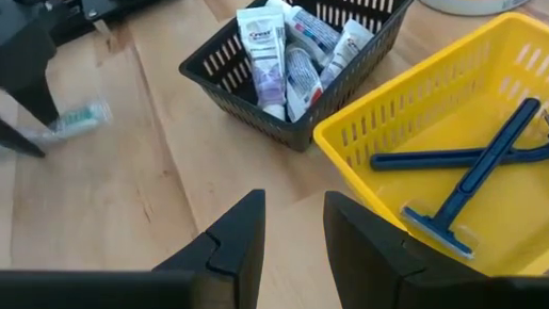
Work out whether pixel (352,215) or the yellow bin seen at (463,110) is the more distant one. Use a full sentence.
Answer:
Depth comparison of pixel (352,215) and the yellow bin seen at (463,110): the farther is the yellow bin seen at (463,110).
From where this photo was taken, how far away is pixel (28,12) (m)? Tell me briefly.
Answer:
Pixel (28,12) lies at roughly 0.214 m from the camera.
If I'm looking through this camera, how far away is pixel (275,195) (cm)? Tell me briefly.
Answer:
The depth of pixel (275,195) is 24.0 cm.
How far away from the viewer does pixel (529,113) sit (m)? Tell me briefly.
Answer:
Pixel (529,113) lies at roughly 0.212 m from the camera.
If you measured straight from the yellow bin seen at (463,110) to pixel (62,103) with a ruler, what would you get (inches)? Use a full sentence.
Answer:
The estimated distance from pixel (62,103) to the yellow bin seen at (463,110) is 14.4 in.
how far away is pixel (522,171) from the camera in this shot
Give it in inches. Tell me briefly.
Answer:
The range from the camera to pixel (522,171) is 8.3 in.
